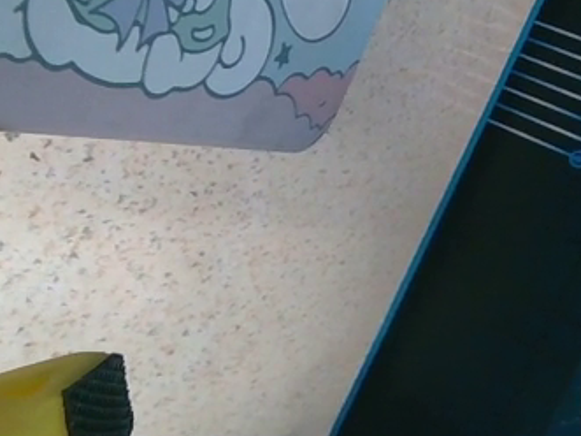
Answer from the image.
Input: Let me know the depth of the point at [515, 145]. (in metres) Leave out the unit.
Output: 0.669
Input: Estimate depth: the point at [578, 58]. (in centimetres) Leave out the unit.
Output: 64.7
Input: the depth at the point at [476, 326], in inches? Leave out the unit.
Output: 26.6
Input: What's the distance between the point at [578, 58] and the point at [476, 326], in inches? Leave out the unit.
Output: 11.2
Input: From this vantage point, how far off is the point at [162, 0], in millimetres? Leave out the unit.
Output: 107
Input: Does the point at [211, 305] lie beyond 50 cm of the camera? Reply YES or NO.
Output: NO
